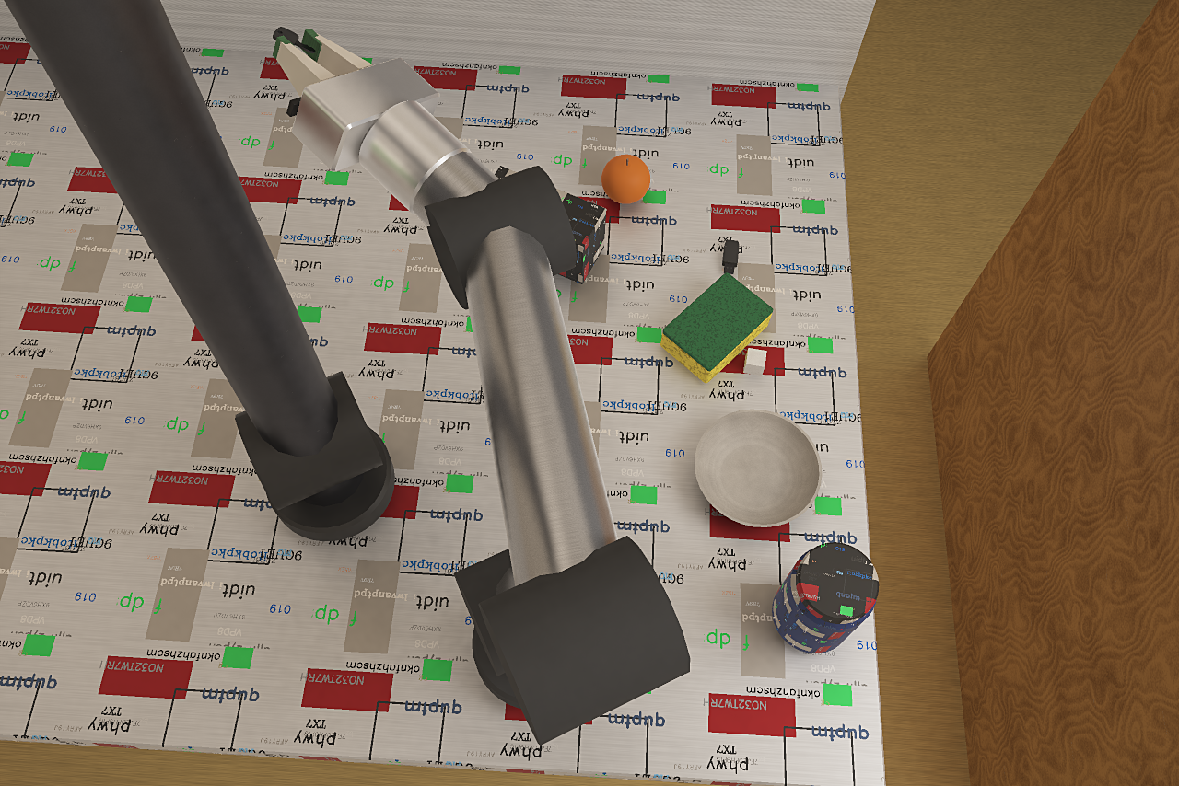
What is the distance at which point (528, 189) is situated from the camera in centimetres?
86.5

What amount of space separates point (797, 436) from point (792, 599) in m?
0.220

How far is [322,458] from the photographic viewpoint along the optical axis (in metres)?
0.982

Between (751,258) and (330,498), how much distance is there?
0.574 metres

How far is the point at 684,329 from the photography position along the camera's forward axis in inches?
46.53

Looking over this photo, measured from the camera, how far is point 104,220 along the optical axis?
1.275 m

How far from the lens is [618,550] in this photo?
646mm

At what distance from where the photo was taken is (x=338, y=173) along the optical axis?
4.313ft

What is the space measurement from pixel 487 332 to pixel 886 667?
1.278m

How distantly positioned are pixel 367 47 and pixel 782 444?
2.496ft

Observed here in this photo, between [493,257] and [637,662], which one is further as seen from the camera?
[493,257]

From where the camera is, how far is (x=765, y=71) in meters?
1.383

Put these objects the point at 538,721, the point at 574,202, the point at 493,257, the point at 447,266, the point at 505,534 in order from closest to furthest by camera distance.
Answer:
1. the point at 538,721
2. the point at 493,257
3. the point at 447,266
4. the point at 505,534
5. the point at 574,202

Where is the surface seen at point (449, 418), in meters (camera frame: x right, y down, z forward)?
(-0.156, 0.028, 1.165)

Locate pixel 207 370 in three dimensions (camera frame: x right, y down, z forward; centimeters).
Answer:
(-43.4, -2.6, 118.6)

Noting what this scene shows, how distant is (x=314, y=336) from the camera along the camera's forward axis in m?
1.209

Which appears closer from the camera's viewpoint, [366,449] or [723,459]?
[366,449]
